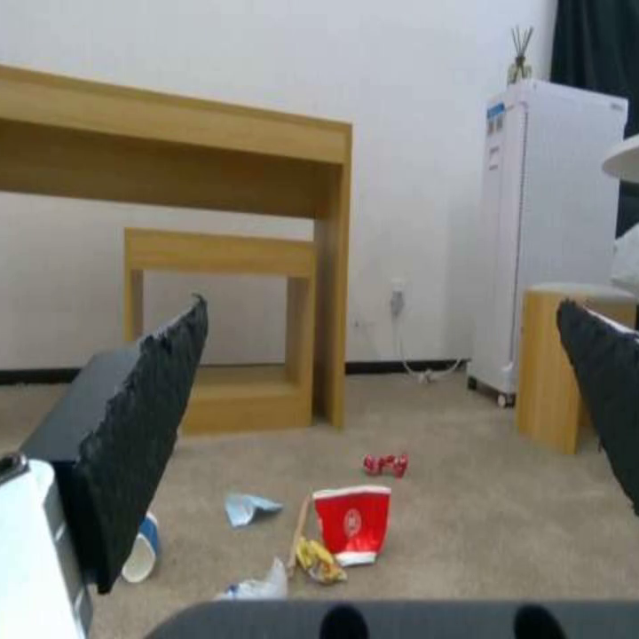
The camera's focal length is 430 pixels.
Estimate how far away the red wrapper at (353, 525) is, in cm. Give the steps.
True span ≈ 13.8 cm
Edge pixels: (320, 529), (387, 522)
Span in pixels = √((387 − 320)² + (529 − 522)²) = 67 px
Distance = focal length × true span ÷ span in pixels = 430 × 13.8 ÷ 67 = 88.6 cm
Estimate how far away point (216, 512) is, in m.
0.970
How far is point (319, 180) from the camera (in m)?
1.669
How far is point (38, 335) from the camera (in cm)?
170.8
